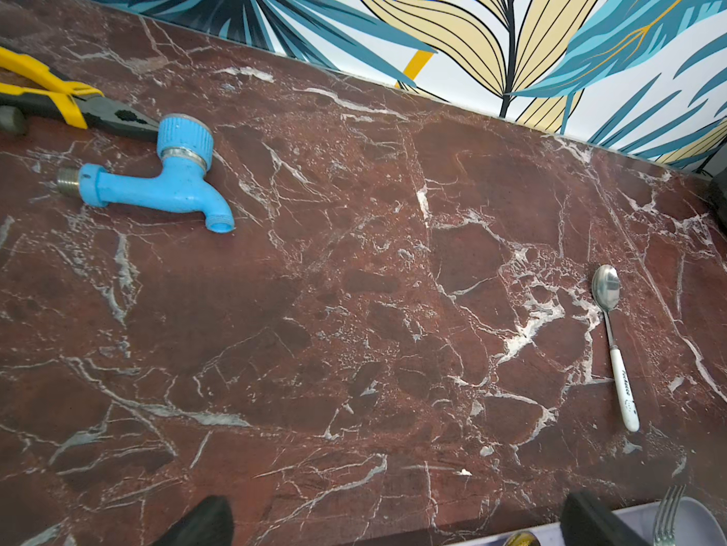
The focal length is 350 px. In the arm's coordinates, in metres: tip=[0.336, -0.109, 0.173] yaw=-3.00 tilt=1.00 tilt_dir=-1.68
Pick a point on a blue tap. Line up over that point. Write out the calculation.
Blue tap: pixel (160, 183)
Spot straight below the gripper: (310, 508)
Offset right in the image ~ -0.135 m
Offset up in the image ~ 0.197 m
Image right, in the arm's axes = (cos(yaw), sin(yaw)) = (cos(-3.00), sin(-3.00)) = (-0.990, -0.141)
Image up, in the arm's axes = (-sin(yaw), cos(yaw)) = (0.141, -0.990)
Move = offset right * image right + offset up * image up = -0.135 * (-0.990, -0.141) + 0.197 * (0.141, -0.990) = (0.161, -0.176) m
Target = tip + move = (0.336, -0.109) + (0.161, -0.176) = (0.497, -0.285) m
Distance to move = sqrt(0.161**2 + (-0.176)**2) = 0.239 m
Lined up to begin with (within 0.02 m)? 0.239 >= 0.02, so no
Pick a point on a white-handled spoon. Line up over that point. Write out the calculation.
White-handled spoon: pixel (624, 389)
Spot straight below the gripper: (310, 508)
Offset right in the image ~ 0.294 m
Offset up in the image ~ 0.097 m
Image right, in the arm's axes = (cos(yaw), sin(yaw)) = (cos(-3.00), sin(-3.00)) = (-0.990, -0.141)
Image up, in the arm's axes = (-sin(yaw), cos(yaw)) = (0.141, -0.990)
Move = offset right * image right + offset up * image up = 0.294 * (-0.990, -0.141) + 0.097 * (0.141, -0.990) = (-0.277, -0.137) m
Target = tip + move = (0.336, -0.109) + (-0.277, -0.137) = (0.059, -0.246) m
Distance to move = sqrt((-0.277)**2 + (-0.137)**2) = 0.309 m
Lined up to begin with (within 0.02 m)? 0.309 >= 0.02, so no
